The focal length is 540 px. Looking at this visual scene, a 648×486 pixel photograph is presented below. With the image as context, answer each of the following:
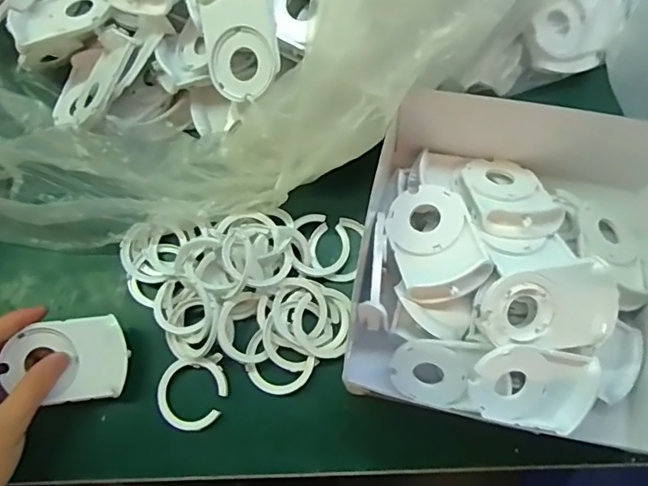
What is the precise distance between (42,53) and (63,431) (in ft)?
0.996

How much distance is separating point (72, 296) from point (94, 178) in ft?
0.309

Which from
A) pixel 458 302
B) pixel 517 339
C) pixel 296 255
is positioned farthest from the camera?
pixel 296 255

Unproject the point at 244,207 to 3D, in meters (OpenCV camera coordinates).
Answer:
(-0.060, -0.027, 0.410)

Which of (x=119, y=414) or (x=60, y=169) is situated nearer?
(x=119, y=414)

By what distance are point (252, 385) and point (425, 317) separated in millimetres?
136

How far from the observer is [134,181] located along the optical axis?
16.85 inches

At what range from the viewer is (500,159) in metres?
0.420

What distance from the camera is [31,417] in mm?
365

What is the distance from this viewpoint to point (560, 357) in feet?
1.097

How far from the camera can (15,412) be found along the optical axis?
35.6cm

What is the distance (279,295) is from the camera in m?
0.396

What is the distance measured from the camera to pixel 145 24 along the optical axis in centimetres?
46.0

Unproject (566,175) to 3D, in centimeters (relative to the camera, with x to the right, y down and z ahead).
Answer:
(18.8, -5.2, 41.3)

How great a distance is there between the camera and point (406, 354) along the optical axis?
14.31 inches

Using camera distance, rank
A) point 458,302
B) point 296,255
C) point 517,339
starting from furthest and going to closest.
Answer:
point 296,255, point 458,302, point 517,339

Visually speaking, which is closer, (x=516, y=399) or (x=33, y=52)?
(x=516, y=399)

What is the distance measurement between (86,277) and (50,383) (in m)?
0.098

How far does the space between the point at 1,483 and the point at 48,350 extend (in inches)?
3.38

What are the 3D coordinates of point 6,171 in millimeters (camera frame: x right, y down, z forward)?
(-256, -58, 446)

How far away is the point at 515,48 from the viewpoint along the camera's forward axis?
45.3 centimetres

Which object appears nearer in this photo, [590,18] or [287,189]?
[287,189]

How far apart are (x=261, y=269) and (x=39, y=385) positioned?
0.167m
